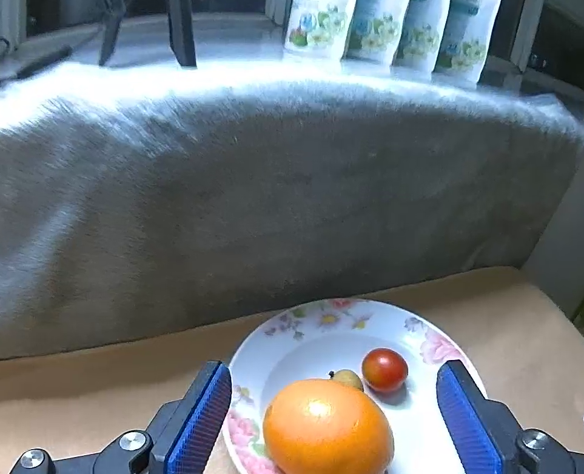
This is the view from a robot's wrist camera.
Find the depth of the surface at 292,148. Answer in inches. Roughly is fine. 9 inches.
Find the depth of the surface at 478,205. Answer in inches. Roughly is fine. 12 inches.
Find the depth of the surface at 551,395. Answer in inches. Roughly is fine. 10 inches.
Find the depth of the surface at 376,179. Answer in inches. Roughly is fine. 10 inches.
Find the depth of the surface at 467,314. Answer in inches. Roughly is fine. 12 inches.
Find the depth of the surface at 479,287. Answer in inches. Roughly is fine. 13 inches.
